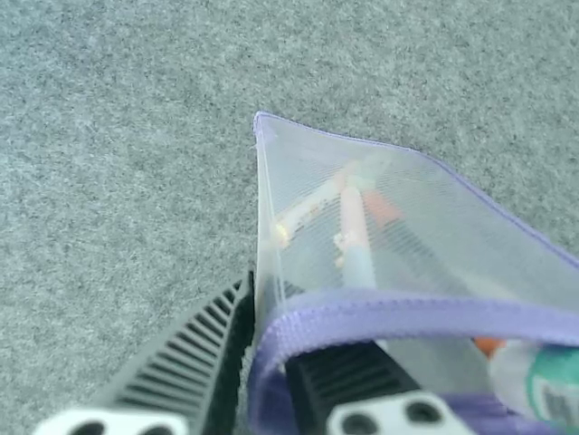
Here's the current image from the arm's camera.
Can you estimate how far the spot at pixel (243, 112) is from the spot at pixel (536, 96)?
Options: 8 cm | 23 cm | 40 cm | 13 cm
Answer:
23 cm
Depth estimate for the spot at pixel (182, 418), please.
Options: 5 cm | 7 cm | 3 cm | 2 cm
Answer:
7 cm
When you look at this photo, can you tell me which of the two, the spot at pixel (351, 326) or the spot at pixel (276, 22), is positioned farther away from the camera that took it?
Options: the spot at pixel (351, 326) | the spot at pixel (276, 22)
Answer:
the spot at pixel (276, 22)
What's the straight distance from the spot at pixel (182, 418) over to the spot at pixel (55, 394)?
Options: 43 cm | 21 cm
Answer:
21 cm
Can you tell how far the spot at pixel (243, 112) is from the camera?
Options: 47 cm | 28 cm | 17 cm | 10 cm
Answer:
28 cm
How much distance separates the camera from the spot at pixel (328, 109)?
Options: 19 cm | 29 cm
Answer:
29 cm
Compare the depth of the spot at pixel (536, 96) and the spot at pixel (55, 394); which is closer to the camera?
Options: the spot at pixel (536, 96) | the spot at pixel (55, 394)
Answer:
the spot at pixel (55, 394)
